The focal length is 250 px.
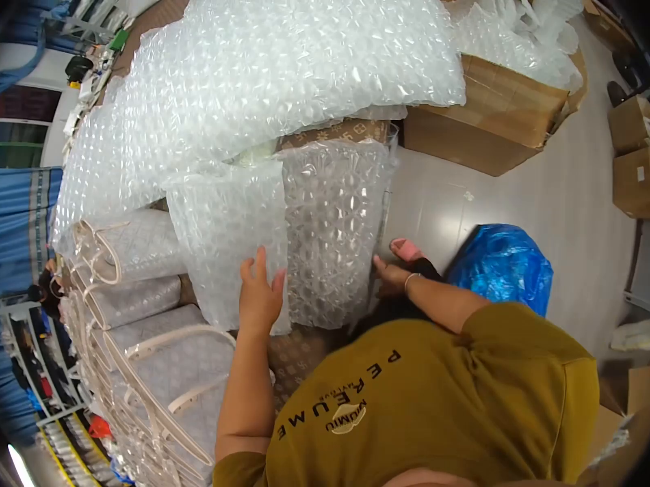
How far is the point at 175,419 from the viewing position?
293mm

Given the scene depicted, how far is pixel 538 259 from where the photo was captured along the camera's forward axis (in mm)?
753

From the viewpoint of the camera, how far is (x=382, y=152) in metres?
0.424

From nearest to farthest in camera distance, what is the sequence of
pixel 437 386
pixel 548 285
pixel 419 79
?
pixel 437 386, pixel 419 79, pixel 548 285

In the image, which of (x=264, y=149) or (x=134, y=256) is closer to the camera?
(x=134, y=256)

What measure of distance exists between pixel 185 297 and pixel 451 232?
3.733ft

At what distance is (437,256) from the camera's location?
1.125 meters

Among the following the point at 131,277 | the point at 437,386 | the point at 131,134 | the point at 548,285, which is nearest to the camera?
the point at 437,386

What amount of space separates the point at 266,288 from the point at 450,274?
88.8cm

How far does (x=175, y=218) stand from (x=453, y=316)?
500mm

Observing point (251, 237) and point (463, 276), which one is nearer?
point (251, 237)

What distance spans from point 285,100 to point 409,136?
34.30 inches

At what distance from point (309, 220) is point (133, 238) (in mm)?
332

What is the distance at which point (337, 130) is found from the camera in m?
0.432

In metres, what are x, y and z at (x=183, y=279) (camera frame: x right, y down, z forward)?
(-0.390, 0.100, 0.611)

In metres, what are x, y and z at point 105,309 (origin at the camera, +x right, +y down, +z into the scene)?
(-0.460, 0.137, 0.360)

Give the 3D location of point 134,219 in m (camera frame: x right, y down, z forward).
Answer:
(-0.399, -0.052, 0.413)

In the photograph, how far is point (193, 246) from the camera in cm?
41.0

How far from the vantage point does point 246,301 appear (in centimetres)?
39.8

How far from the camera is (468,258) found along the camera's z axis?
95.4 cm

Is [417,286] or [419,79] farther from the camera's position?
[417,286]

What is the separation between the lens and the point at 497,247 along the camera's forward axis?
86.9 centimetres

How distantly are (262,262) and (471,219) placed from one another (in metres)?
1.088
